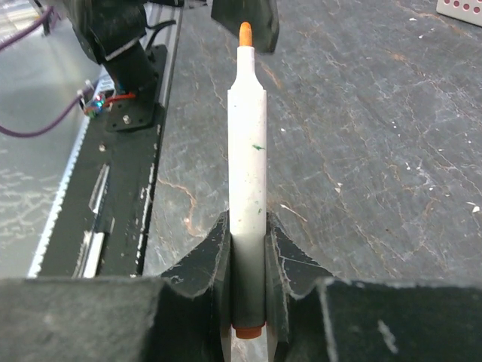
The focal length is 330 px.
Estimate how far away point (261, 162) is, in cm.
10.9
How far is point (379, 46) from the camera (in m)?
0.469
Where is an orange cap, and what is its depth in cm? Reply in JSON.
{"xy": [245, 28], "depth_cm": 10.4}
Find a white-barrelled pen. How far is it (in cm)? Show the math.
Position in the image: (247, 93)
Edges: (247, 23), (247, 338)
Size in the image = 338 − 23 = 315 px
Real size ≈ 10.7 cm
Depth = focal length × real size ÷ size in the image = 330 × 10.7 ÷ 315 = 11.2 cm
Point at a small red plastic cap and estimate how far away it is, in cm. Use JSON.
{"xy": [245, 333], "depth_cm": 11.4}
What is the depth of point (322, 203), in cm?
33.8
